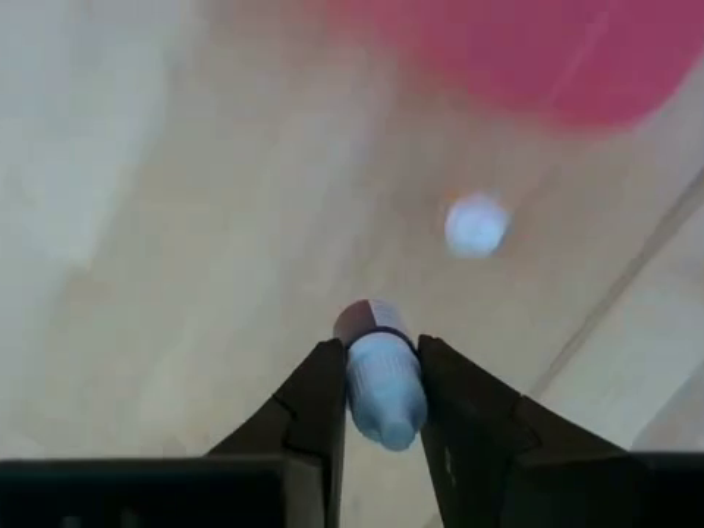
Depth reading at the small reddish bottle seen at (382,385)? Use a full sentence.
The image puts the small reddish bottle seen at (382,385) at a depth of 0.085 m.
what is distance of the point at (521,166) to the camera
Use a full sentence.
From where the picture was taken, the point at (521,166) is about 0.184 m away.
depth of the point at (153,57)
Use a full sentence.
The range from the camera to the point at (153,57) is 0.184 m.
From where this photo was taken, how far away is the point at (640,107)? Use a full sentence.
The distance from the camera to the point at (640,107) is 0.177 m.
Could you tell me how far apart the point at (493,477) and the small reddish bottle seen at (382,385) really are? Use a full sentence.
The distance from the point at (493,477) to the small reddish bottle seen at (382,385) is 0.027 m.
How far are the point at (346,341) and the point at (153,57) from each other? Use a full sentence.
From the point at (346,341) to the point at (153,57) it is 0.149 m.
How far does the point at (440,97) lie from the point of view of this shot? Use a full sentence.
The image puts the point at (440,97) at a depth of 0.180 m.
Between the point at (440,97) and the point at (672,97), what's the distance? Reply in plain English.
Straight-line distance, the point at (440,97) to the point at (672,97): 0.083 m.
